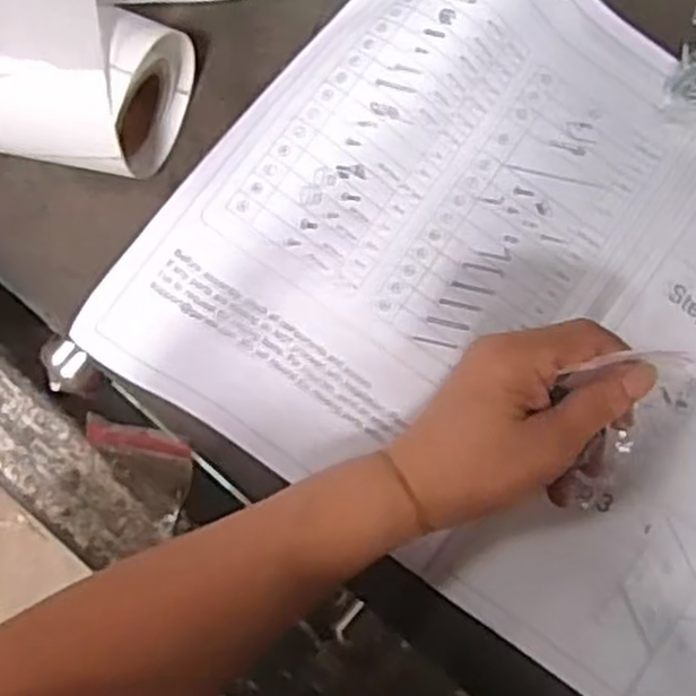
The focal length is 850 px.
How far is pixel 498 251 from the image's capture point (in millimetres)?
416

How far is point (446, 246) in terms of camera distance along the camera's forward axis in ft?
1.36

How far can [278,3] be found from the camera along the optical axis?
0.42m

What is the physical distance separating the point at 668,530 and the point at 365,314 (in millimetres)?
181

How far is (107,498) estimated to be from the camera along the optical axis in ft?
1.41

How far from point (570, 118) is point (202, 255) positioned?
7.61 inches

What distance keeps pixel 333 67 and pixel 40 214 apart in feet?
0.53

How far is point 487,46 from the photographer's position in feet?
1.29

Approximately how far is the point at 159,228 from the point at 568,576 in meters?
0.26

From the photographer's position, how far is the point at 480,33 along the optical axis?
389 millimetres

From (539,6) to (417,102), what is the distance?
0.08m

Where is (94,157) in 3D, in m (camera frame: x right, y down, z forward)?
(-0.112, -0.085, 0.373)

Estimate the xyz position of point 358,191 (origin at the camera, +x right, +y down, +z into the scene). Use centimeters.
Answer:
(0.6, -7.6, 40.0)

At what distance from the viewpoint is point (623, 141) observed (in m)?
0.41

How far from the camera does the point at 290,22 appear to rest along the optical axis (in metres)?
0.42

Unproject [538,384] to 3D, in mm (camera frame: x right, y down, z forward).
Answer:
(80, 14, 353)

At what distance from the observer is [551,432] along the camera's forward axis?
0.36 metres
